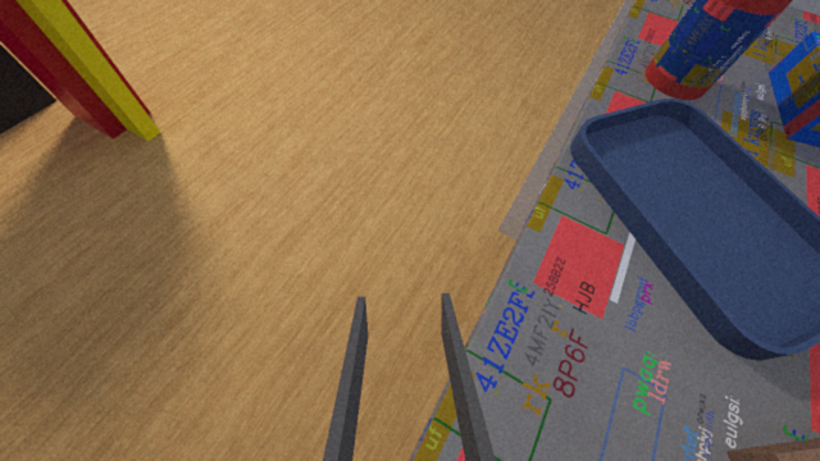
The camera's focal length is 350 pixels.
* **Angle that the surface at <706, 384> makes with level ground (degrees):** 0
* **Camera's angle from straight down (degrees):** 30
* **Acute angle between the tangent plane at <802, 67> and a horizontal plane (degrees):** 90
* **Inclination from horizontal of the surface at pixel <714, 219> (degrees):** 0
